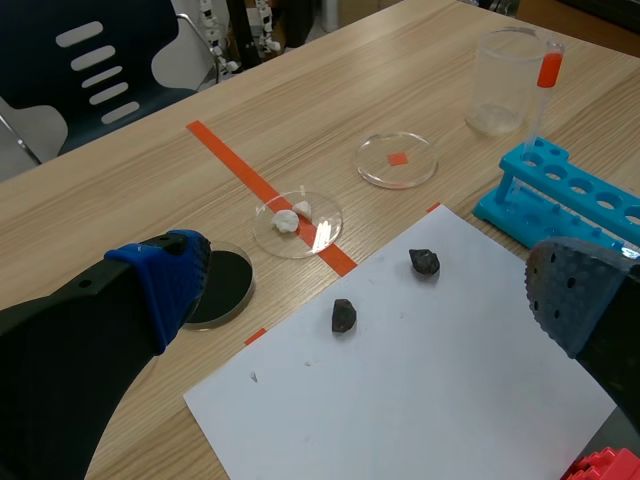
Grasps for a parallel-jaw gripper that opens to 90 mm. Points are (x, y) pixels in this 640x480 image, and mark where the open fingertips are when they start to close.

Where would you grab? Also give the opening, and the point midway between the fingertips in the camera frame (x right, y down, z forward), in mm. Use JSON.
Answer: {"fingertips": [[267, 209], [308, 242]], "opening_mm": 63, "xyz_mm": [-37, -22, 394]}

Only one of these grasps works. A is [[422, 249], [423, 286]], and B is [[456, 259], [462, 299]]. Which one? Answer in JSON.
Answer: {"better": "A", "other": "misses"}

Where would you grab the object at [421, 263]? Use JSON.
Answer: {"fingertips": [[390, 265], [456, 269]]}

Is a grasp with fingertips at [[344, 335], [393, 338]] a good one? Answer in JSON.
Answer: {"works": false, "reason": "finger_hits_object"}

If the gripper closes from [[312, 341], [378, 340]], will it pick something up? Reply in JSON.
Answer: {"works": false, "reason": "slips"}

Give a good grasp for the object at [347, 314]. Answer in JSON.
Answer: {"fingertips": [[320, 319], [368, 318]]}

